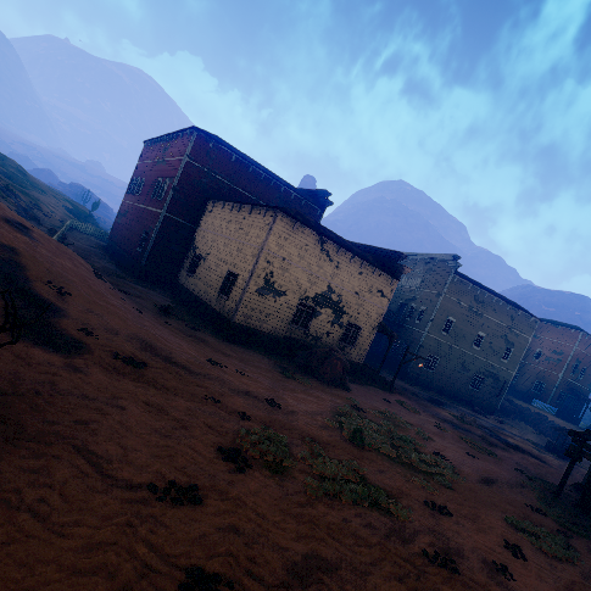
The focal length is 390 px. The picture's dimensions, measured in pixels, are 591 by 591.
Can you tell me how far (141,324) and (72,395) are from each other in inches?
267

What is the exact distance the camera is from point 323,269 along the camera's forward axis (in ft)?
73.4

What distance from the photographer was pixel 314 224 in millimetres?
22385

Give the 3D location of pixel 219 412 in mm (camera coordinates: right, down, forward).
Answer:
(-1933, 3081, 10151)

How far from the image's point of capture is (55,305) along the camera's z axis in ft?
40.0

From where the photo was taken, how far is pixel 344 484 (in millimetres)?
8588

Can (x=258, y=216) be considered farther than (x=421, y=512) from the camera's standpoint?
Yes

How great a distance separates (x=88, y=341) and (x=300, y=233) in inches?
490

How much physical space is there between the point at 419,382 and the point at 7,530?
35.7 metres

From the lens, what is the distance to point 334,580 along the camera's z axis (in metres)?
5.37

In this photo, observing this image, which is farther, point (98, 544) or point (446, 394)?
point (446, 394)

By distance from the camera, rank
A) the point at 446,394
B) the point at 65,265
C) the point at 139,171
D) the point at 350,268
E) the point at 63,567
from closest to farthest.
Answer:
the point at 63,567
the point at 65,265
the point at 350,268
the point at 446,394
the point at 139,171

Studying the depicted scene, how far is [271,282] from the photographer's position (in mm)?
20880

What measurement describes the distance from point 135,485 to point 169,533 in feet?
3.67

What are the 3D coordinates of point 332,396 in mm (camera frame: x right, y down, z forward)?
(1723, 4683, 17462)

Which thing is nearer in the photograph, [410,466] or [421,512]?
[421,512]

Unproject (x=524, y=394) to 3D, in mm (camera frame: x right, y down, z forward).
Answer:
(30625, 13172, 48286)

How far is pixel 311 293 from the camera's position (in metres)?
22.3

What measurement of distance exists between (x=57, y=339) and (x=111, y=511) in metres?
6.52

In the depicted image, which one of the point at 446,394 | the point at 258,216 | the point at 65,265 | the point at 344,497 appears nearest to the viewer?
the point at 344,497

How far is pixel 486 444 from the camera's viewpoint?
21121 millimetres

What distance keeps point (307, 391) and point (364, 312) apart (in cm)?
969

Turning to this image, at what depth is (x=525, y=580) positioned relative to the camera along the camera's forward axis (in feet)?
23.9
